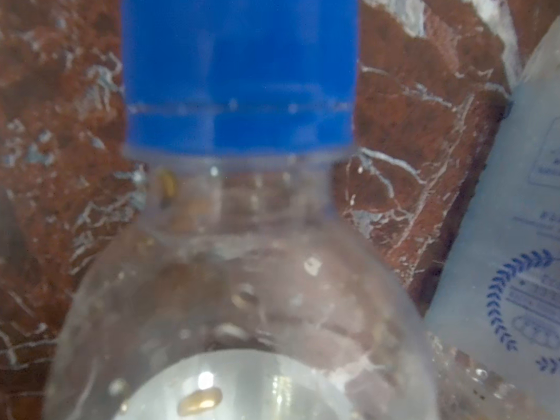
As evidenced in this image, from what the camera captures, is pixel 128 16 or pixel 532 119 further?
pixel 532 119

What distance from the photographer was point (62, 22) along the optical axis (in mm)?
64

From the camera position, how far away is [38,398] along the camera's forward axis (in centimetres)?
7.5

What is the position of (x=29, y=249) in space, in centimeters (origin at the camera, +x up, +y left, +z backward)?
(-0.8, 5.3, -6.8)

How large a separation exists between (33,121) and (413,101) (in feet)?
0.314

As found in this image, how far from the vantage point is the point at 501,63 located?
12.1 cm

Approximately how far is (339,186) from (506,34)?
0.221 ft

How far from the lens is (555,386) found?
0.305 ft

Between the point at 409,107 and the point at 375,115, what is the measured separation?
0.012 meters

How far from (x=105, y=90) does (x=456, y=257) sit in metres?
0.112

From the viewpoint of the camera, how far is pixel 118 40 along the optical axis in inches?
2.71

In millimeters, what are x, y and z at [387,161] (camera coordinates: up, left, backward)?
(12, -30, -109)

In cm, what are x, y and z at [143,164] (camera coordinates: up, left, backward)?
(0.9, 3.0, -7.6)

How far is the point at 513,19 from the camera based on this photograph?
0.390 feet

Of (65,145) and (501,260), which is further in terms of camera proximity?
(501,260)

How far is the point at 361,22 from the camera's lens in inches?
3.71

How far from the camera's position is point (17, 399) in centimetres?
7.2

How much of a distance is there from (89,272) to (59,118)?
31mm

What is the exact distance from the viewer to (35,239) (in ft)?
0.223

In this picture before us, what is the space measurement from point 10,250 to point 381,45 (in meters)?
0.099

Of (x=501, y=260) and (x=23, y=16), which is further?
(x=501, y=260)
